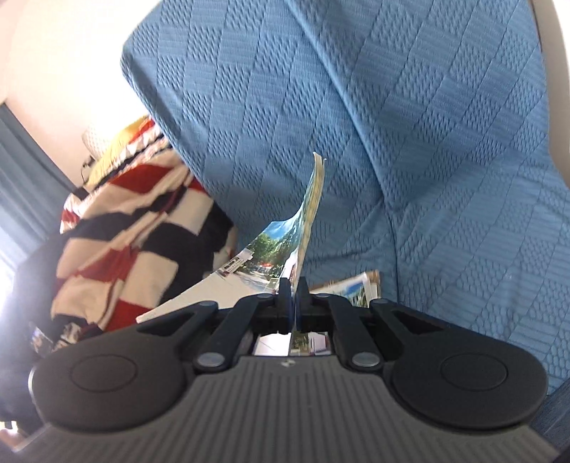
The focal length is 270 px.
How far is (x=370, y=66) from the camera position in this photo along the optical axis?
28.8cm

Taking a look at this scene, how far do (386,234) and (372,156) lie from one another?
146 millimetres

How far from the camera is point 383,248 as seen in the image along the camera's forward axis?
440 millimetres

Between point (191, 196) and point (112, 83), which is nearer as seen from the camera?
point (191, 196)

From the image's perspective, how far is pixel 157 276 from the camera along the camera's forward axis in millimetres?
427

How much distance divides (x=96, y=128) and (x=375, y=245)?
79.80 inches

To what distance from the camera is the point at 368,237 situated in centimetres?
45.3

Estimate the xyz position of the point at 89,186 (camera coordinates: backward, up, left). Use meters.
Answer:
(-1.293, 0.232, 1.252)

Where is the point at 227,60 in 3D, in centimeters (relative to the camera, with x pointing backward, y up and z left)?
(-31.4, 23.0, 8.8)

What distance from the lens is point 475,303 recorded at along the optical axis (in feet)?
0.862

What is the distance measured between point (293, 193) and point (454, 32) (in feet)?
1.206

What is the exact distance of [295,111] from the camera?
0.353m

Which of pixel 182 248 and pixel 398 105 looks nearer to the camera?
pixel 398 105

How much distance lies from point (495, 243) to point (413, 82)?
24.9cm

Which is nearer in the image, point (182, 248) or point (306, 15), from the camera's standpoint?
point (306, 15)

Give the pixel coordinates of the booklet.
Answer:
(306, 213)

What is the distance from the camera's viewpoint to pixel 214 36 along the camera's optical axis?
0.292 meters

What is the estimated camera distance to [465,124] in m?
0.320
